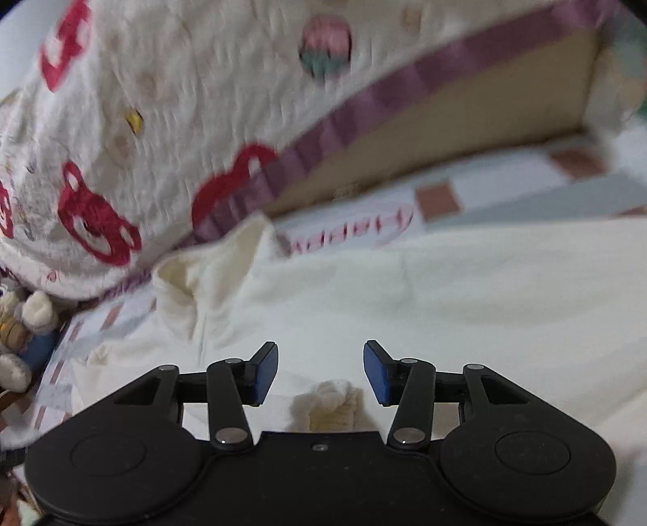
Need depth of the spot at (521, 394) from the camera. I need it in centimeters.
6.8 cm
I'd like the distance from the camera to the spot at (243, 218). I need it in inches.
17.0 in
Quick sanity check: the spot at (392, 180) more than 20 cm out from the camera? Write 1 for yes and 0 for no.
1
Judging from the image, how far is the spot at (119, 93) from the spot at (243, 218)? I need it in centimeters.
27.6 cm
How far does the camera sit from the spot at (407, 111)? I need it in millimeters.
295 mm
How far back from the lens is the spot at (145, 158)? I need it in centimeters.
36.3 cm
